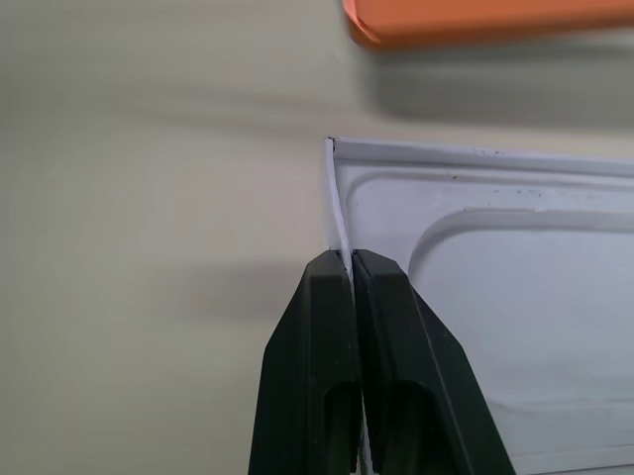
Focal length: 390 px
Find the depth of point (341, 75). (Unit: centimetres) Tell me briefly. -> It's about 17.9 cm away.
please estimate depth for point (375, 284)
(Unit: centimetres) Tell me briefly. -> It's 7.4 cm away.
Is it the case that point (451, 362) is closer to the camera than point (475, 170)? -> yes
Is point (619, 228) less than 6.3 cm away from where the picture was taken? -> no
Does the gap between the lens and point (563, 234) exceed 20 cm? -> no
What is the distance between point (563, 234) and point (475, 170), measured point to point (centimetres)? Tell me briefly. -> My estimate is 3.6 cm.
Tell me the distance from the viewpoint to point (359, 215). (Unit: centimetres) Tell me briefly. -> Depth: 11.1 cm.
